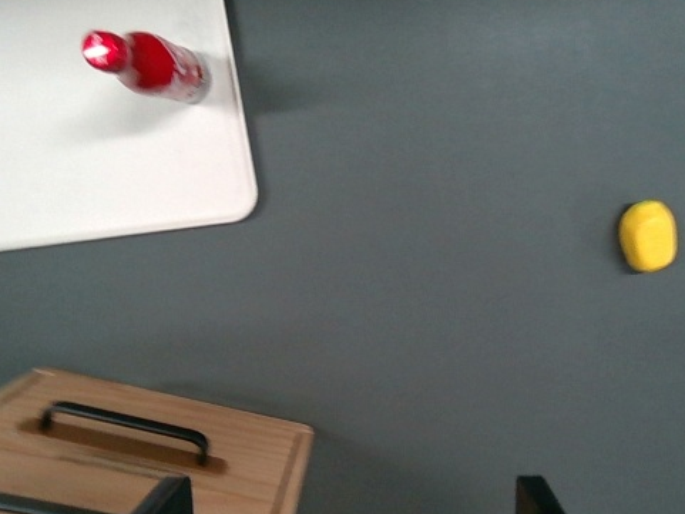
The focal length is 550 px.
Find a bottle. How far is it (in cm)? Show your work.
Pixel: (153, 66)
Edge pixels: (134, 91), (157, 37)
Span in the image = √((157 - 134)² + (91 - 37)²) = 59 px
Physical span ≈ 4.8 cm
Depth = focal length · physical span / span in the image = 550 · 4.8 / 59 = 44.7 cm
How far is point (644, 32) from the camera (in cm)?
56.5
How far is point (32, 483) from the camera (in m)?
0.462
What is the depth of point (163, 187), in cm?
59.8
